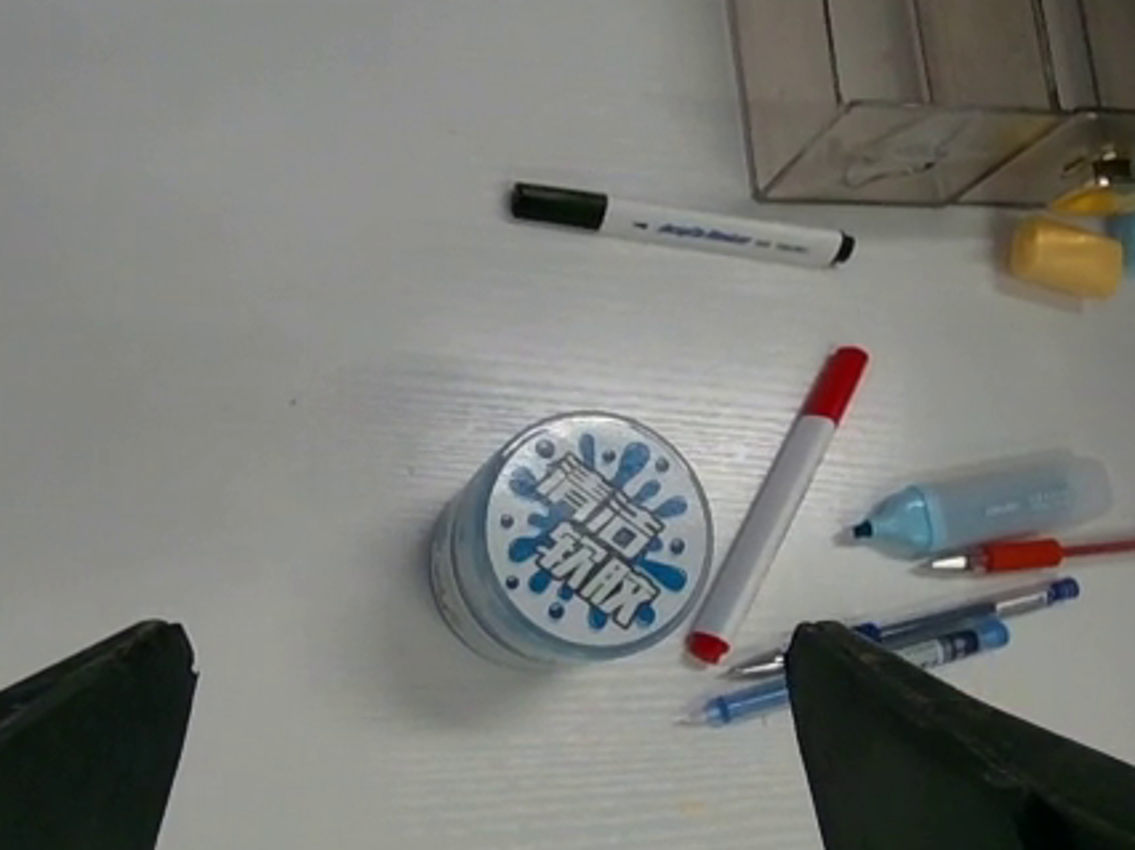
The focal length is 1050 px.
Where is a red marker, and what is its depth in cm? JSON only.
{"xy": [779, 502], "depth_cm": 34.6}
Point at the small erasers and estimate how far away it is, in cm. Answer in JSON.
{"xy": [1067, 254], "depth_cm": 37.6}
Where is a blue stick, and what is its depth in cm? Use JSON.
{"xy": [987, 507], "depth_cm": 35.6}
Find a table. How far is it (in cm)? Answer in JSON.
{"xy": [70, 195], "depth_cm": 31.1}
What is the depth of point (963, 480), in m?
0.358
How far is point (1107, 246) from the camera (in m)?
0.380
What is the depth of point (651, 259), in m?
0.354
